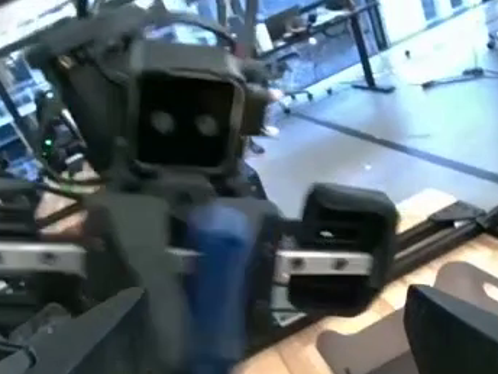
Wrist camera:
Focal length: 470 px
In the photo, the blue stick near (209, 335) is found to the left of the gripper.
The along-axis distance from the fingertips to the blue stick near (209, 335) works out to 16 millimetres.
